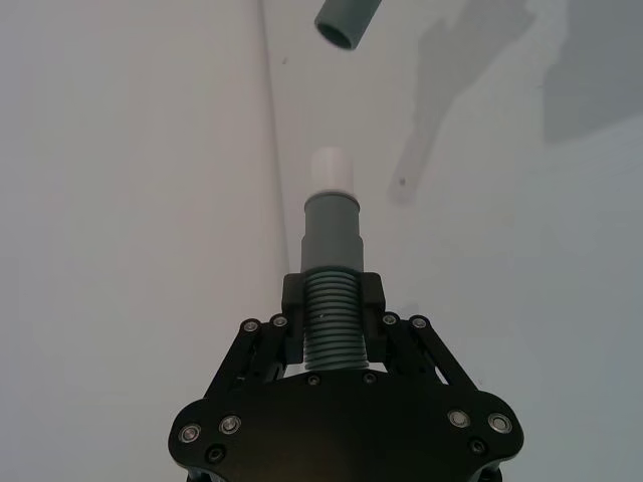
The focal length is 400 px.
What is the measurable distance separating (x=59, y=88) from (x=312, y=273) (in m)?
0.359

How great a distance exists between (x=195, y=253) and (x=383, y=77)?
243mm

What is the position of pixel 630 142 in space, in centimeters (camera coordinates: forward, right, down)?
(20.6, 16.3, -5.3)

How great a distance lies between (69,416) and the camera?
306 millimetres

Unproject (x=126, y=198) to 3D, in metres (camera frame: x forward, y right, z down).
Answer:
(0.370, -0.183, -0.042)

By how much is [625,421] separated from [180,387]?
310mm

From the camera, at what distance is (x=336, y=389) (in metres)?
0.105

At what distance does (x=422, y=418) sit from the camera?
3.77 inches

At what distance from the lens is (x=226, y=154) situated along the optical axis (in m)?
0.461

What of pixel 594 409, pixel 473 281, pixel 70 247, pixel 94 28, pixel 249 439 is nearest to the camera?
pixel 249 439

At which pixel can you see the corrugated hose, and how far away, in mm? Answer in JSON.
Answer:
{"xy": [333, 321], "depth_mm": 149}

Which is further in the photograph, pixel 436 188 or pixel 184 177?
pixel 184 177

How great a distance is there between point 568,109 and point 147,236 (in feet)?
1.135

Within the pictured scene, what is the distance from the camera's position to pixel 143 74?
43.5cm

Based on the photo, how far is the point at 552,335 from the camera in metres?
0.209

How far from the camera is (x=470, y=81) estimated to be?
11.22 inches

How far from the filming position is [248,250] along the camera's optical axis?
43.9cm
